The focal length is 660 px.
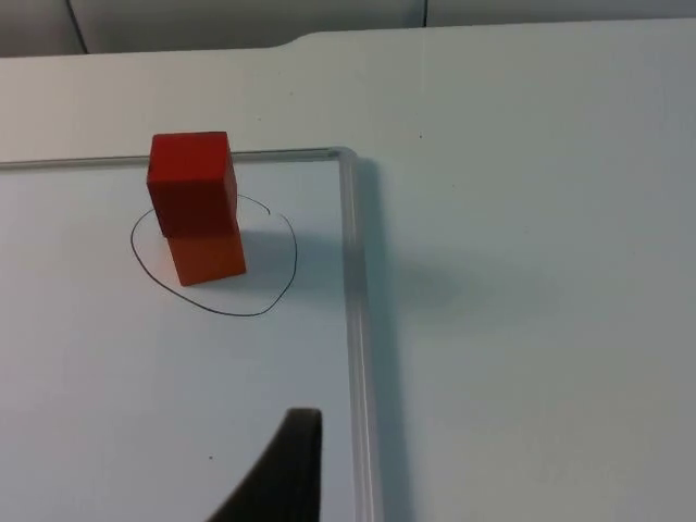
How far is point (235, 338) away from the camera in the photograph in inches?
18.02

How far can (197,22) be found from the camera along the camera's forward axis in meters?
0.769

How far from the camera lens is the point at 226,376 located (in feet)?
1.436

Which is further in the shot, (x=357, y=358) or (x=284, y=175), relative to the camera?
(x=284, y=175)

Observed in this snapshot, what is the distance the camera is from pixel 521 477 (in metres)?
0.391

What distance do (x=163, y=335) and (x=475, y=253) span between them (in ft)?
0.784

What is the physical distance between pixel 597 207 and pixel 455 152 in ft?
0.429

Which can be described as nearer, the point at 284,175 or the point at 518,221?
the point at 518,221

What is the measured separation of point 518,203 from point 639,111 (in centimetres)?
18.0

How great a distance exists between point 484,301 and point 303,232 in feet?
0.496

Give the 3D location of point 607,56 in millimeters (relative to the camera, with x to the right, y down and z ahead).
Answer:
(268, -231, 688)

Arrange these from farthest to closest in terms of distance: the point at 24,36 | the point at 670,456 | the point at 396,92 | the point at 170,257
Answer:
1. the point at 24,36
2. the point at 396,92
3. the point at 170,257
4. the point at 670,456

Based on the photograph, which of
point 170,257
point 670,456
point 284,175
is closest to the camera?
point 670,456

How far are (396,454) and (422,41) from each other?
1.592ft

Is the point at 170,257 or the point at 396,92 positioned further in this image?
the point at 396,92

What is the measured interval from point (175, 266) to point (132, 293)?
4.2cm

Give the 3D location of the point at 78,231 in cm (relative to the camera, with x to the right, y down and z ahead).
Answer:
(-21.4, -3.9, 53.3)

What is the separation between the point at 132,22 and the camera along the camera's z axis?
77.0 centimetres

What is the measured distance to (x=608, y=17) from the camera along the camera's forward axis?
0.759m

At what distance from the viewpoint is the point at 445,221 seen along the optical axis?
21.06 inches

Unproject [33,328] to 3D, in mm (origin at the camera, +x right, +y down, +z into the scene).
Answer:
(-220, 34, 469)

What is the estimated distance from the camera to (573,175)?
1.858 ft

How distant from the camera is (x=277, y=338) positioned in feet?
1.499
